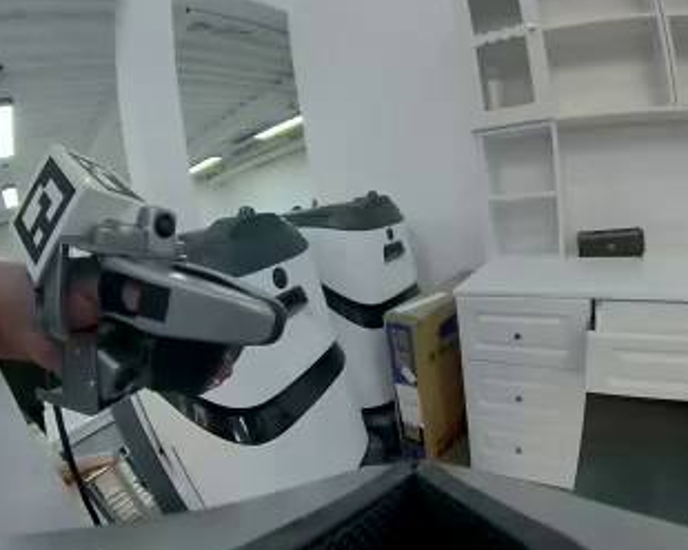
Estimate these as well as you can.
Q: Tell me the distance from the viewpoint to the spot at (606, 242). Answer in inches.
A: 37.6 in.
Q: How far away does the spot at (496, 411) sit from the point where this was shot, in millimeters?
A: 966 mm.
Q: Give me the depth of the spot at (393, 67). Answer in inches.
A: 59.5 in.
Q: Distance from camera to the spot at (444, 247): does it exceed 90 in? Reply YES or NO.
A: NO.
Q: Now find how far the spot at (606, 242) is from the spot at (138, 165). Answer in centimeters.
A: 187.6 cm.
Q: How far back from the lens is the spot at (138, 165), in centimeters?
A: 137.6 cm.
